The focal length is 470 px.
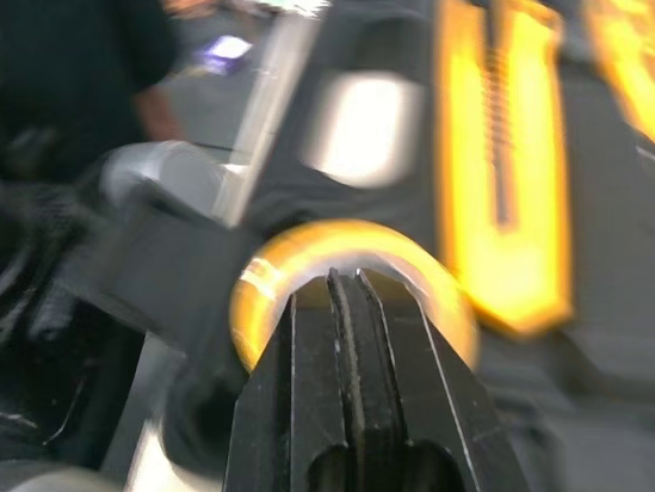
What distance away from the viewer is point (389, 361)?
66 millimetres

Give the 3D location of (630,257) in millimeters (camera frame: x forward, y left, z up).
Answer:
(113, -73, -3)

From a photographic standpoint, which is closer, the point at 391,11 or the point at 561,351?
the point at 561,351

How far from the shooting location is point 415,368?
0.07 m

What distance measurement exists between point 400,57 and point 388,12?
0.03 m

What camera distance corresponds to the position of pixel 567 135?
136 mm

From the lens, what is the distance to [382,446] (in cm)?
5.8

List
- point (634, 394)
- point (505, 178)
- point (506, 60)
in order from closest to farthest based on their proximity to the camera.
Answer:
point (634, 394)
point (505, 178)
point (506, 60)

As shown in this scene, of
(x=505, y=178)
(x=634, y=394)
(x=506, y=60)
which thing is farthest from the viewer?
(x=506, y=60)

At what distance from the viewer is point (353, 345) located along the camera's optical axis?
68mm

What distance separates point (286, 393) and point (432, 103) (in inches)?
4.63

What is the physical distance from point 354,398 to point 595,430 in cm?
6.6

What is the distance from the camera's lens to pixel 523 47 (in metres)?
0.16

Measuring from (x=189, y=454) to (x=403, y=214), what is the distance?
81 mm

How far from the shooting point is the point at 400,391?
6.1 cm

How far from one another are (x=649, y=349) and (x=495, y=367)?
0.03 meters

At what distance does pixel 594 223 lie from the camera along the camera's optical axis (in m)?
0.12

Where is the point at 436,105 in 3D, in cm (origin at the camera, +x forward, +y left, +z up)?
(15.1, -3.5, 4.5)

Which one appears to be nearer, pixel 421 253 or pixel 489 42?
pixel 421 253

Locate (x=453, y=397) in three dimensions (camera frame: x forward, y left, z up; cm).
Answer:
(6.2, -1.7, -2.0)

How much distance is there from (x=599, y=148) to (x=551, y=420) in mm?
79

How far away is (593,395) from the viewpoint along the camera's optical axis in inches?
3.87

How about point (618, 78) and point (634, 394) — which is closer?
point (634, 394)
